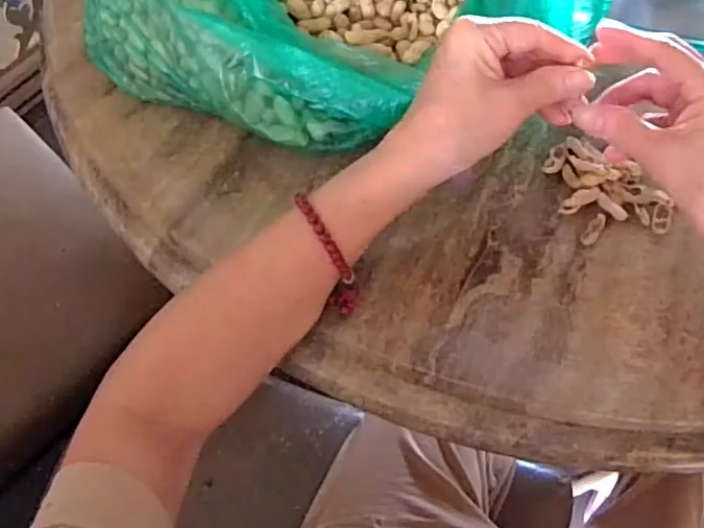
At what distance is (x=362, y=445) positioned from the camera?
618 mm

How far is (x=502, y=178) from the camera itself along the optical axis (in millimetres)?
428

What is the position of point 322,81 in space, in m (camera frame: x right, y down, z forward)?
(-0.020, -0.111, 0.385)

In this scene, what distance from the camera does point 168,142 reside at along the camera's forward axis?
46.7cm

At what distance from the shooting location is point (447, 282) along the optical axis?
38.6cm

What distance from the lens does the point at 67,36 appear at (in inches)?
21.96

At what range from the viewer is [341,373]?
382 millimetres

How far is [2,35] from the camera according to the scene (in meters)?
1.789

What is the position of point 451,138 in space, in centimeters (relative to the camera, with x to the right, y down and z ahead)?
(5.0, -6.4, 32.0)

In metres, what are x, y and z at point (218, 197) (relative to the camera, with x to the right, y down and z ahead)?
(-0.092, -0.042, 0.431)

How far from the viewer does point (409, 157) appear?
32.7 centimetres

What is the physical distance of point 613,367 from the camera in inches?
13.57
